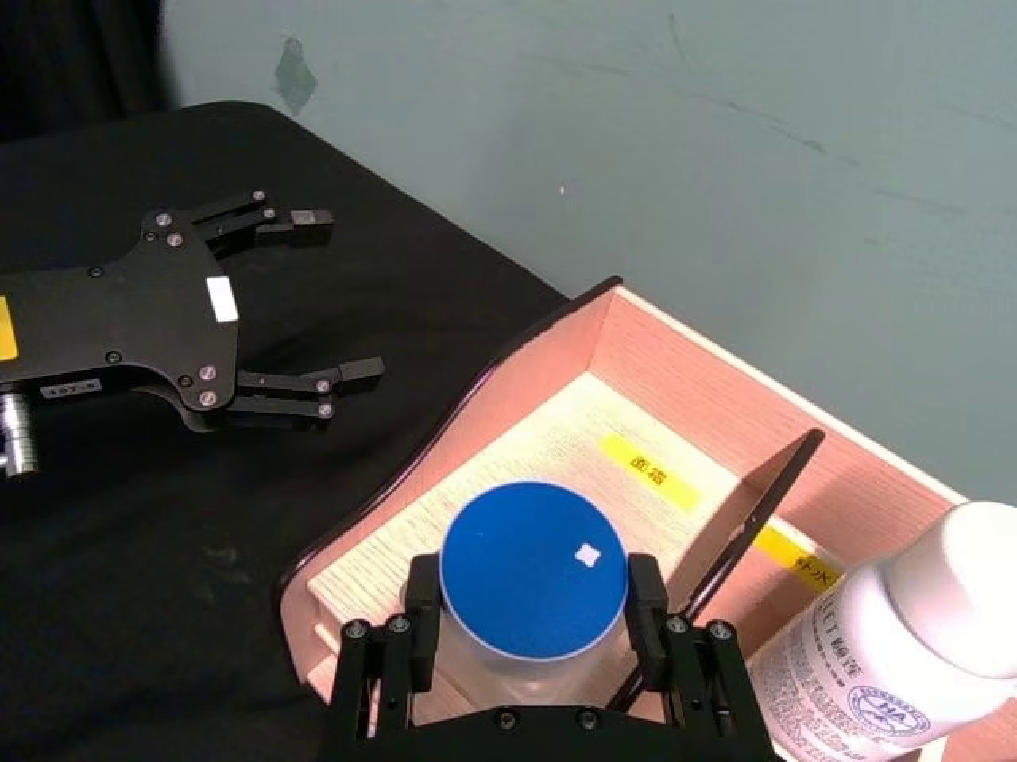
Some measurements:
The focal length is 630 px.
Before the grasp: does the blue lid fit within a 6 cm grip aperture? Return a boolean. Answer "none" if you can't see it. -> true
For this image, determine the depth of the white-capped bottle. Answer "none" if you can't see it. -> approx. 15.6 cm
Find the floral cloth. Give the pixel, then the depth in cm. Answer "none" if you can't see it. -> none
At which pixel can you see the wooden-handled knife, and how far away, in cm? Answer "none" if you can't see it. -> none
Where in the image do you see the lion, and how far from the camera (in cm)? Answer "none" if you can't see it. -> none
